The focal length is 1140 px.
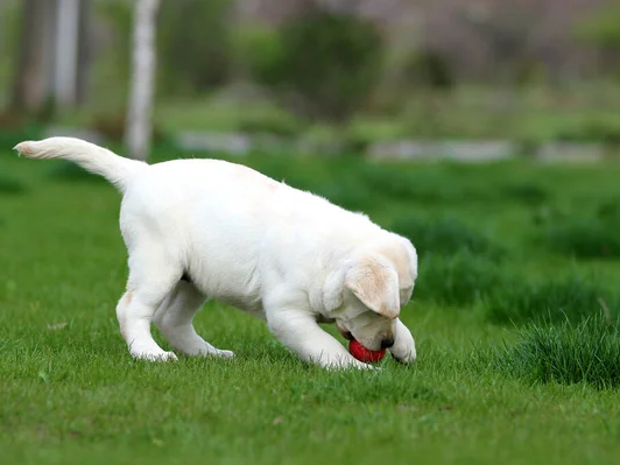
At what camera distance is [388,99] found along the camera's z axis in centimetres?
3881

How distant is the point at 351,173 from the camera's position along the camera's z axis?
53.8ft

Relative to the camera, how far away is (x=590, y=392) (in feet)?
16.6

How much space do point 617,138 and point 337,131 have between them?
798 cm

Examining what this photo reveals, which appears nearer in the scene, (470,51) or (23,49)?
(23,49)

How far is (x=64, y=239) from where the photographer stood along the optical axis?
1083 cm

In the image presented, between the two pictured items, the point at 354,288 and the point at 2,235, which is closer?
the point at 354,288

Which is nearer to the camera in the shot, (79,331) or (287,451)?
(287,451)

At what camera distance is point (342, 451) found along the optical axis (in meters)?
3.92

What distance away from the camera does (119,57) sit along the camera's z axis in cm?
5142

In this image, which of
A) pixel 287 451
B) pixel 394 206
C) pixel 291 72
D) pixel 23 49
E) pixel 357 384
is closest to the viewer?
pixel 287 451

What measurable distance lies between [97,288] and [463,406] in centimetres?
417

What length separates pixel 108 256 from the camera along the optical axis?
969 cm

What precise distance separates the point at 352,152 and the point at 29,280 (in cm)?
1413

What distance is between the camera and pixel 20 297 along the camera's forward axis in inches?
305

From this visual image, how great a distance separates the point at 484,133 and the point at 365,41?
5899 millimetres

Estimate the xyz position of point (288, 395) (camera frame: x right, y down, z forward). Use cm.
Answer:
(-9, 67, 466)

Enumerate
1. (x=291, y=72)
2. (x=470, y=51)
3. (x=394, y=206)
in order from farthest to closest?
1. (x=470, y=51)
2. (x=291, y=72)
3. (x=394, y=206)

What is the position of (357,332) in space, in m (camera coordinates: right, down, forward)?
(0.22, 0.47, 5.37)

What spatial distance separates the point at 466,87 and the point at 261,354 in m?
42.0

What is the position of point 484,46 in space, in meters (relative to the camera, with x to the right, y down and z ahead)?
(10.19, -10.90, 66.38)

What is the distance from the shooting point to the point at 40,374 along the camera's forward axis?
4.94 meters

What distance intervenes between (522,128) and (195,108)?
17.7 meters
